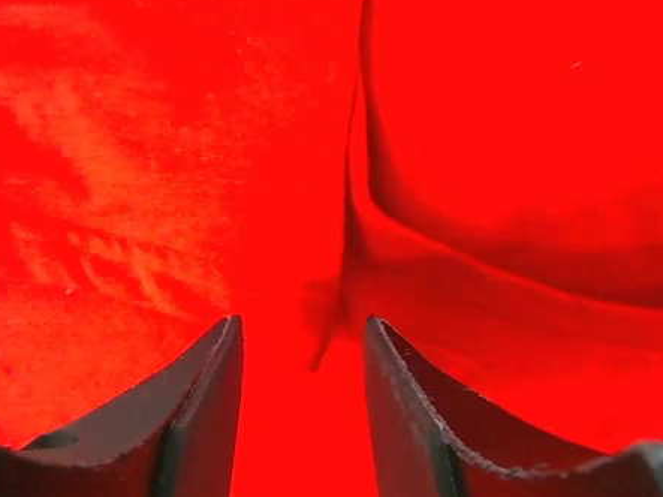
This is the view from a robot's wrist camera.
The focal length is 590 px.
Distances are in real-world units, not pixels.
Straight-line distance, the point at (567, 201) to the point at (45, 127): 15.8 centimeters.
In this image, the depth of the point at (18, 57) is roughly 18.3 centimeters.
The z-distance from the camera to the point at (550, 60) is 13.9 centimeters.
